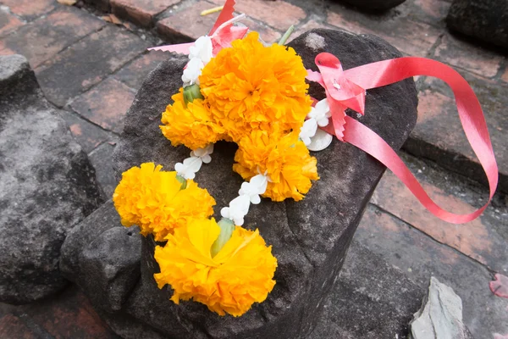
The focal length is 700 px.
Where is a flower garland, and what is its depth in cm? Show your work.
Position in the image: (263, 158)
Edge pixels: (187, 298), (258, 36)
Apparent size = sqrt((258 - 187)^2 + (298 - 36)^2) = 271 px
Real size ≈ 15.5 cm
Distance = focal length * real size / apparent size = 700 * 15.5 / 271 = 40.0 cm
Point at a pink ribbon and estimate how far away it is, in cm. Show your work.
Position in the image: (375, 144)
Edge pixels: (316, 63), (497, 176)
Apparent size = sqrt((497 - 316)^2 + (176 - 63)^2) = 213 px
Real size ≈ 13.8 cm
Distance = focal length * real size / apparent size = 700 * 13.8 / 213 = 45.4 cm
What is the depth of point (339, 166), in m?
0.444
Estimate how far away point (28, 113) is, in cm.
59.4
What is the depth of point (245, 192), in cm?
41.3
